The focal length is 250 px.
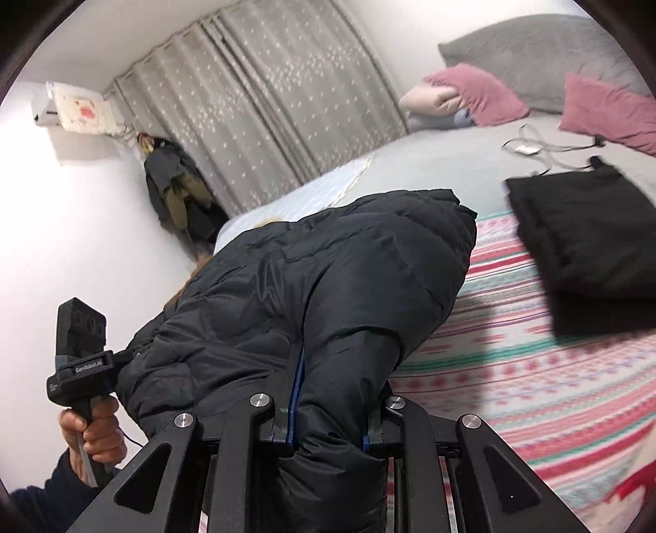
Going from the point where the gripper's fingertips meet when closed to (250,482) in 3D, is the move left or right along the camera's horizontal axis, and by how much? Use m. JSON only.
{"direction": "left", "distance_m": 0.021}

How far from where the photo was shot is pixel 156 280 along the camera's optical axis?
1.644 meters

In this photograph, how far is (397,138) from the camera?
90.07 inches

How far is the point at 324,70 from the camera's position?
1.777 meters

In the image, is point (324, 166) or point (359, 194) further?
point (324, 166)

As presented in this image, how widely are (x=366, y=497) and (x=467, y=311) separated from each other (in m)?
0.285

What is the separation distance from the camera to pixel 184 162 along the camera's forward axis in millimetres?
1818

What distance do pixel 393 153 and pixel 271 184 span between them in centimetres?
138.5

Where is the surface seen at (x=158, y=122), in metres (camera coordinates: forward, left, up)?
(1.648, 1.660, 1.623)

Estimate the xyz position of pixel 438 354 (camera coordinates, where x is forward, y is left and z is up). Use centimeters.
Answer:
(27.2, -12.7, -7.6)

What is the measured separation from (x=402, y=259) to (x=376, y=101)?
9.009 feet

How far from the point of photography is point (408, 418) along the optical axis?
0.072m

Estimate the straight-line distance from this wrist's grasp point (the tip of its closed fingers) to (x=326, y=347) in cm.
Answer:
3.4

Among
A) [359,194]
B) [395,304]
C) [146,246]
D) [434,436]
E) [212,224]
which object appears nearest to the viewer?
[434,436]

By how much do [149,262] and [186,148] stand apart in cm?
112.6

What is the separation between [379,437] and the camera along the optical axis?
2.80 inches

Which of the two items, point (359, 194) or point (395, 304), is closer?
point (395, 304)

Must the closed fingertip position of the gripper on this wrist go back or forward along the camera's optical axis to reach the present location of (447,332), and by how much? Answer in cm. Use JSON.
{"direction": "forward", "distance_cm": 15.8}

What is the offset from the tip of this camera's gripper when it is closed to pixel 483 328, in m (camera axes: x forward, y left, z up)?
(0.135, -0.184, -0.010)

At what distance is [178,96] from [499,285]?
9.018 ft

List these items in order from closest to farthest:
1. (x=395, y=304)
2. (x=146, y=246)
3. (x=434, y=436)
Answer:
1. (x=434, y=436)
2. (x=395, y=304)
3. (x=146, y=246)

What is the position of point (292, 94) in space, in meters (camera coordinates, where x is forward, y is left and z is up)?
(1.843, 0.344, 1.808)

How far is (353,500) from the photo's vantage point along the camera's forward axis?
0.064 m

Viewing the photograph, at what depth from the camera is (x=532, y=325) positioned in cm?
22.7

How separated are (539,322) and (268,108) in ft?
8.124

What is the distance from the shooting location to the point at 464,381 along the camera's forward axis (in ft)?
0.754

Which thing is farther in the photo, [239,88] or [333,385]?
[239,88]
